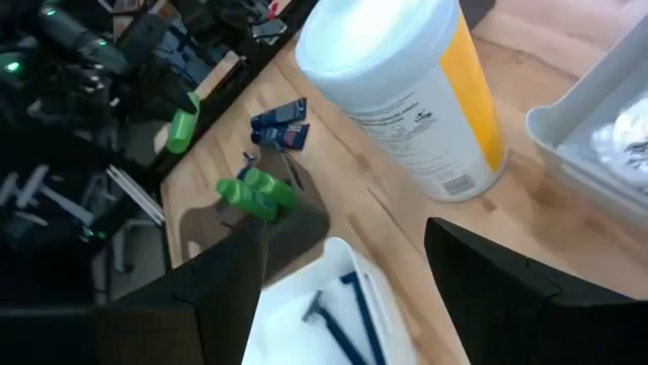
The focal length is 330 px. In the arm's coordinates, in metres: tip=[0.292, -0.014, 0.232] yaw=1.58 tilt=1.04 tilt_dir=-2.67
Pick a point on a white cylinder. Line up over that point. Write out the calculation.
White cylinder: at (386, 54)
Where the gripper would land: (508, 317)
Error right in the picture ≈ 0.008 m, ignoring height (the point only appears left of the landing spot because of the viewpoint)
Error up in the picture ≈ 0.113 m
Picture right, in the arm's axes = (cos(yaw), sin(yaw)) = (cos(1.58), sin(1.58)) = (-0.009, 1.000)
Picture up, in the arm's axes = (-sin(yaw), cos(yaw)) = (-1.000, -0.009)
Move = error right · picture right + error up · picture up = 0.008 · (-0.009, 1.000) + 0.113 · (-1.000, -0.009) = (-0.113, 0.007) m
Goal = tip + move = (0.292, -0.014) + (-0.113, 0.007) = (0.179, -0.007) m
Length of the move = √((-0.113)² + 0.007²) = 0.113 m
Lined up to begin with (within 0.02 m)? 0.113 ≥ 0.02, so no
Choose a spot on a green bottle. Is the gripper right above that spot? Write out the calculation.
Green bottle: at (244, 198)
Where the gripper would land: (508, 317)
Error right in the picture ≈ -0.258 m
Error up in the picture ≈ 0.155 m
Picture right, in the arm's axes = (cos(yaw), sin(yaw)) = (cos(1.58), sin(1.58)) = (-0.009, 1.000)
Picture up, in the arm's axes = (-sin(yaw), cos(yaw)) = (-1.000, -0.009)
Move = error right · picture right + error up · picture up = -0.258 · (-0.009, 1.000) + 0.155 · (-1.000, -0.009) = (-0.153, -0.259) m
Goal = tip + move = (0.292, -0.014) + (-0.153, -0.259) = (0.139, -0.273) m
Length of the move = √((-0.153)² + (-0.259)²) = 0.301 m
Lined up (within 0.02 m)? 0.301 ≥ 0.02, so no
